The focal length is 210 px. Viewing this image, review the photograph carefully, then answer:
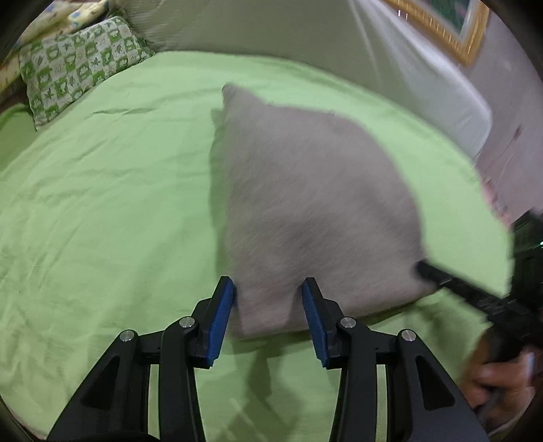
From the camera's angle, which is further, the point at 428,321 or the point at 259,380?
the point at 428,321

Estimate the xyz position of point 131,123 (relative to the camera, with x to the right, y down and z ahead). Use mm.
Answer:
(-196, -146, 224)

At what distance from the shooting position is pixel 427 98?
416 mm

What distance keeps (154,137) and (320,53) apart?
1.444 feet

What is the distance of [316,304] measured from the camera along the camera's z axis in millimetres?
93

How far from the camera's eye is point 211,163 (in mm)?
213

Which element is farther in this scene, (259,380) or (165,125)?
(165,125)

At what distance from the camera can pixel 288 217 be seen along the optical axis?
142mm

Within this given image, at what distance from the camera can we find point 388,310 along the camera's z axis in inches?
6.46

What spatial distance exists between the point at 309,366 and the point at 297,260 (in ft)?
0.259

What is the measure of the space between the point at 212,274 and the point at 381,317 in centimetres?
15.2

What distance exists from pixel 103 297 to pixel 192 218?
3.95 inches

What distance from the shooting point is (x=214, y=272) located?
148 mm

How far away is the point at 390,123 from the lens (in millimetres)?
399

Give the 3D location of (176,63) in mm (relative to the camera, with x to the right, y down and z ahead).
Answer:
(-221, -389, 353)

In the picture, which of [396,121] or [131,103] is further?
[396,121]

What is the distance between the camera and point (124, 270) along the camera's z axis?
0.420ft
